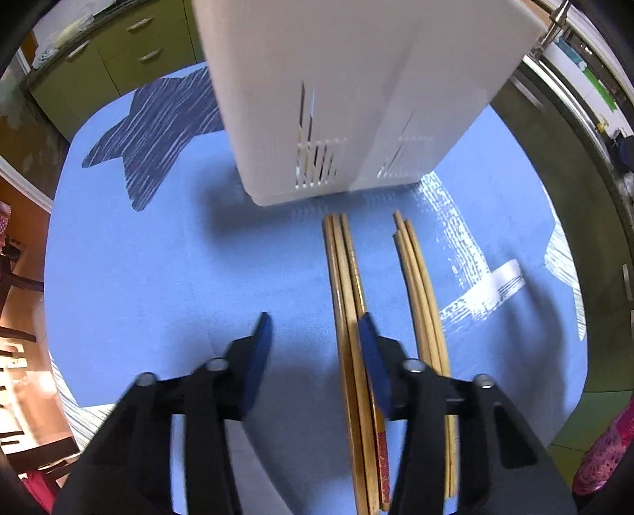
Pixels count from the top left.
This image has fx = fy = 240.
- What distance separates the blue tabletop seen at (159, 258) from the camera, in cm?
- 14.3 cm.
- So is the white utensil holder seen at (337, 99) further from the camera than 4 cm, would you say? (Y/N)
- Y.
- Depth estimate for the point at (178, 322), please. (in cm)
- 13.3 cm.
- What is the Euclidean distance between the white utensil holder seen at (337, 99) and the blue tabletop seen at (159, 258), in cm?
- 14.5 cm.
